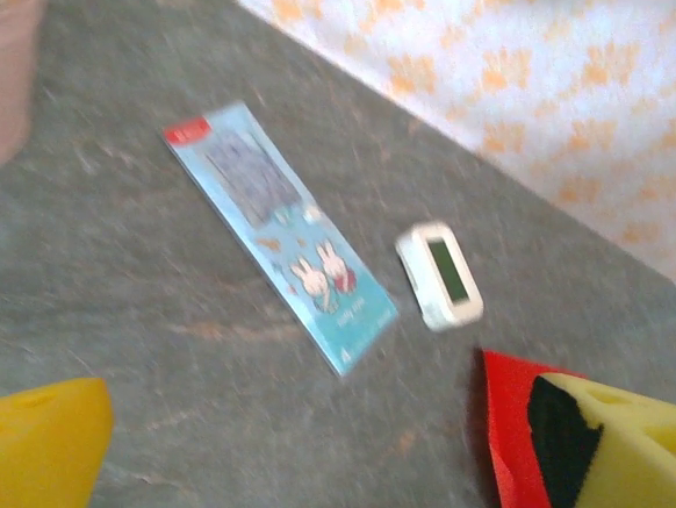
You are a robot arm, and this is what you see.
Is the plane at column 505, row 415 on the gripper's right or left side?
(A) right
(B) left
A

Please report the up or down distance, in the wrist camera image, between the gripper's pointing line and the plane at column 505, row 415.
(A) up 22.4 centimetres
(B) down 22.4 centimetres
B

